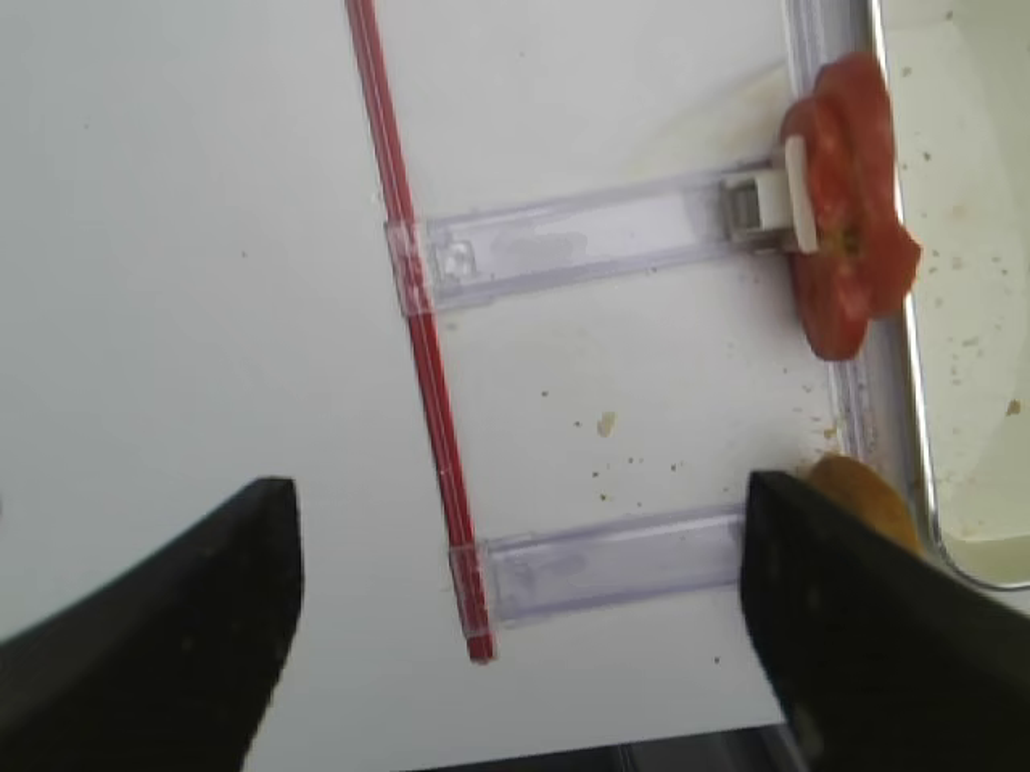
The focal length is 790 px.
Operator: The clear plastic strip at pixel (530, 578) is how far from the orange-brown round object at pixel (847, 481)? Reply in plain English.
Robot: I get 0.138m.
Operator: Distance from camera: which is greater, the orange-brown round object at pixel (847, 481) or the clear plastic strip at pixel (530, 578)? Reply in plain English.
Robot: The clear plastic strip, by depth.
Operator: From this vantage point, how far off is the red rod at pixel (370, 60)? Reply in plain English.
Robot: Somewhere near 0.310m.
